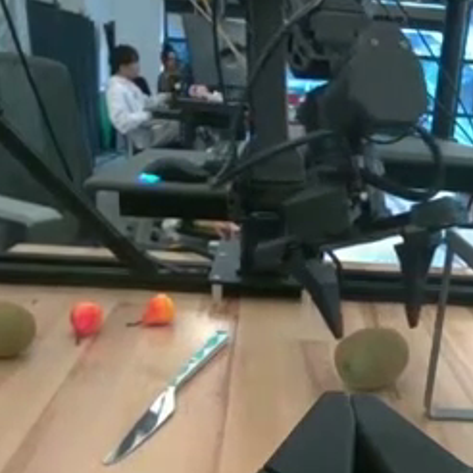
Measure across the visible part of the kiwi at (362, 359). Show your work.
Real span ≈ 6.4 cm
Edges: (335, 359), (408, 359)
Span in pixels = 408 − 335 = 73 px
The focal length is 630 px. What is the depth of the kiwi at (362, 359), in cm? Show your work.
Distance = focal length × real span ÷ span in pixels = 630 × 6.4 ÷ 73 = 55.2 cm
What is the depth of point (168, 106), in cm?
350.0
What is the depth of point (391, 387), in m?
0.56
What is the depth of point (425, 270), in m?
0.52
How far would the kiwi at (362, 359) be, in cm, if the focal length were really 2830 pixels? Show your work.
Distance = focal length × real span ÷ span in pixels = 2830 × 6.4 ÷ 73 = 248.1 cm
